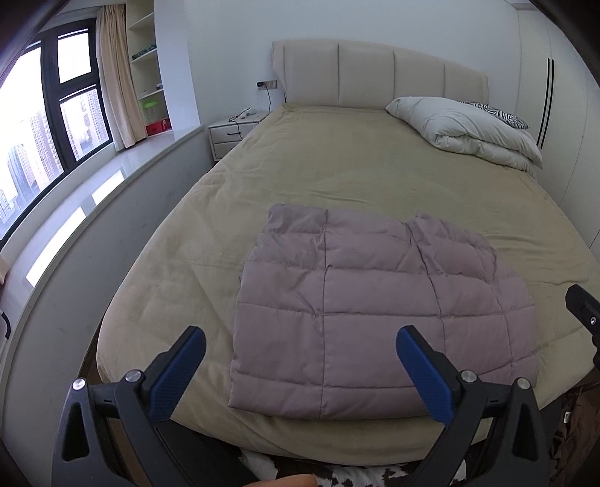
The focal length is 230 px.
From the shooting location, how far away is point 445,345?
0.682 ft

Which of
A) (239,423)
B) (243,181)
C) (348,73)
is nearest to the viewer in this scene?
(239,423)

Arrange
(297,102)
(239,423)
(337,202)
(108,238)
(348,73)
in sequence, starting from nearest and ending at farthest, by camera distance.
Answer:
1. (239,423)
2. (337,202)
3. (108,238)
4. (348,73)
5. (297,102)

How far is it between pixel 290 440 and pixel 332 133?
1.138m

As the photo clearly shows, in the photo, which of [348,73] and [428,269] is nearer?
[428,269]

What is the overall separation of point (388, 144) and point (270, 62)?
56.99 inches

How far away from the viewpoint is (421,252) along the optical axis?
315mm

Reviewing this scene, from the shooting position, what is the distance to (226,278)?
1.261ft

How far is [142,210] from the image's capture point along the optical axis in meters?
1.159

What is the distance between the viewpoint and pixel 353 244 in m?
0.336

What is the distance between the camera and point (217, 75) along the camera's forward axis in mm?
1588

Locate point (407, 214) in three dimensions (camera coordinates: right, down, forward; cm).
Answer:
(25.8, -7.4, 51.1)

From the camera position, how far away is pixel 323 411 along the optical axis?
184mm

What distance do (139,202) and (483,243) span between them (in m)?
1.541

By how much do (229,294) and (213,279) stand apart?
4.7 cm

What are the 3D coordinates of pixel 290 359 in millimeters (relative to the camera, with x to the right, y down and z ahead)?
(-11, 121, 221)

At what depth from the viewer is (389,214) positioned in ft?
1.684

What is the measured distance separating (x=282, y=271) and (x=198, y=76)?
2041 millimetres

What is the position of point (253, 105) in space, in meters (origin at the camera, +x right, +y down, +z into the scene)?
(-0.424, -1.293, 1.842)

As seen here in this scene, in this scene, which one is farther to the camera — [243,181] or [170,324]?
[243,181]

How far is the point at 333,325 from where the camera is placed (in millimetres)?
244

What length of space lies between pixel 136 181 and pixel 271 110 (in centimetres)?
133.3

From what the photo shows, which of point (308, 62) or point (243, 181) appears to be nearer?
point (243, 181)
